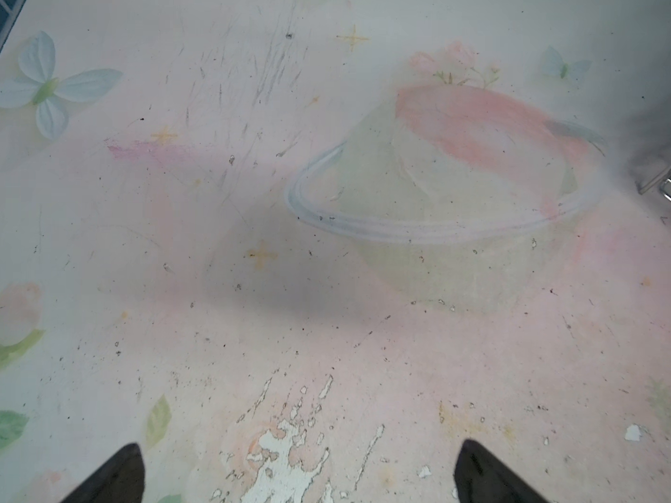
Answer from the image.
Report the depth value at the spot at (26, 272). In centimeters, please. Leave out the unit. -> 22.7
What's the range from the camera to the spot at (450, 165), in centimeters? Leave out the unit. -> 29.0
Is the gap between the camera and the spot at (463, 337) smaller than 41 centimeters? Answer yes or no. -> yes
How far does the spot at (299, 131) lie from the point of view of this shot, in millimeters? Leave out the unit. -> 286
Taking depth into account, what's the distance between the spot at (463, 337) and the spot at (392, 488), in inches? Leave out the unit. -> 4.3
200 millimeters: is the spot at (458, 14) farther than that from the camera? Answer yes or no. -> yes
